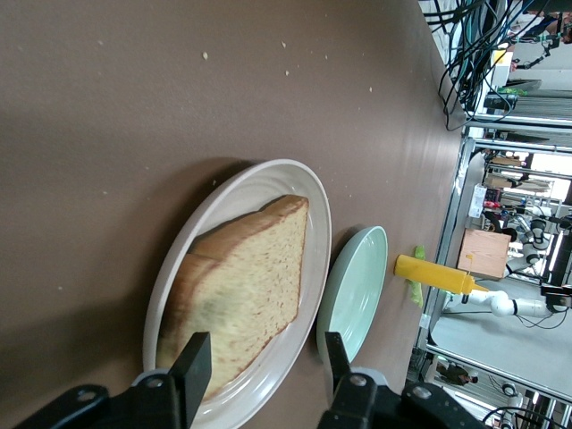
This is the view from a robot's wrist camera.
Q: how far to the slice from the fingertips
In centimeters, please. Return JSON.
A: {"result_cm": 5.8}
